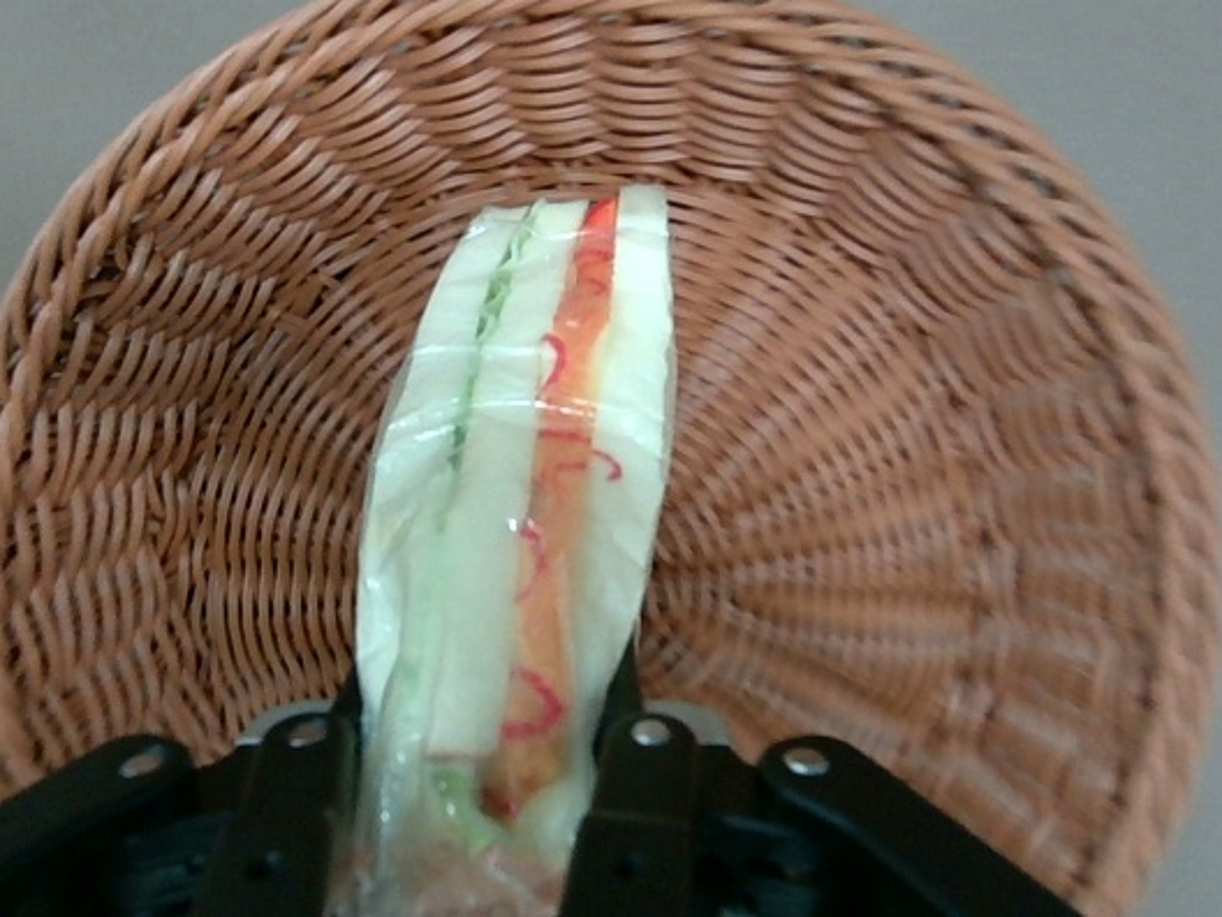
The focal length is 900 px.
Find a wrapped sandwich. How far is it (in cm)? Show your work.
Location: (533, 455)
Endpoints: (361, 526), (646, 577)
Apparent size = √((646 − 361)² + (577 − 526)²) = 290 px
True size ≈ 4.7 cm
Depth = focal length × true size / apparent size = 900 × 4.7 / 290 = 14.6 cm
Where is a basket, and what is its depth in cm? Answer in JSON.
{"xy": [917, 385], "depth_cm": 24.2}
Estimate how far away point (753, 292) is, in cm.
24.1
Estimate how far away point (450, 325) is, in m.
0.164
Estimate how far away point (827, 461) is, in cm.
24.6
